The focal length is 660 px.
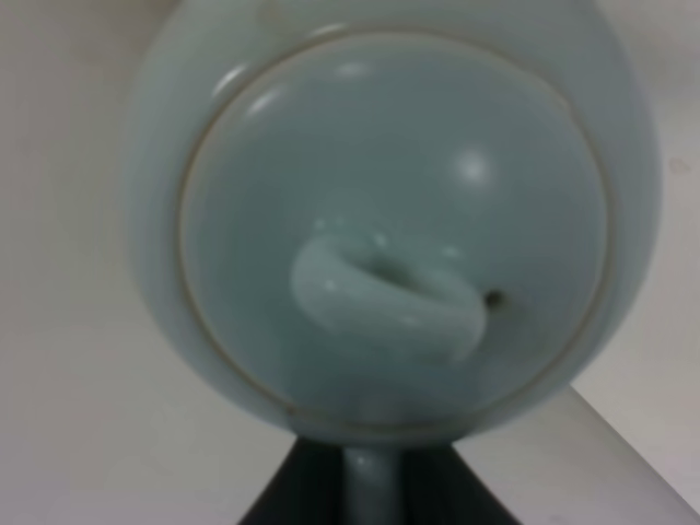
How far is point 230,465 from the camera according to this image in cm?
31.5

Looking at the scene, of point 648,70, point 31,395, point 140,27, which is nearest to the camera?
point 648,70

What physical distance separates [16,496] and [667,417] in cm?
31.0

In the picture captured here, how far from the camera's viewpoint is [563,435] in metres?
0.341

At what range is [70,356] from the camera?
11.47 inches

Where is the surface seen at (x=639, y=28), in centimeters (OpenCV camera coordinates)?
(7.0, -5.9, 16.6)

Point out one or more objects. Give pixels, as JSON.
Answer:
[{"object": "blue porcelain teapot", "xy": [382, 219]}]

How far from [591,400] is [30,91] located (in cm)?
28.4

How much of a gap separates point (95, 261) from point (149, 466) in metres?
0.105

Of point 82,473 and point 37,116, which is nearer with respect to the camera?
point 37,116

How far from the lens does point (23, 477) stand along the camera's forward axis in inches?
12.52

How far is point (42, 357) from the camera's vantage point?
0.291 m

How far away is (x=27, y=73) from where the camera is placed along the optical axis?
247mm

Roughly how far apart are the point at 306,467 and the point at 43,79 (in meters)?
0.211

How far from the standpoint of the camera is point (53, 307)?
282 mm

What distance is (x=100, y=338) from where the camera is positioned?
11.36 inches

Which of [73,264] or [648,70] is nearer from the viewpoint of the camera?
[648,70]

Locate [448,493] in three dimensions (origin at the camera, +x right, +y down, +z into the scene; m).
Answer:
(0.013, 0.030, 0.089)
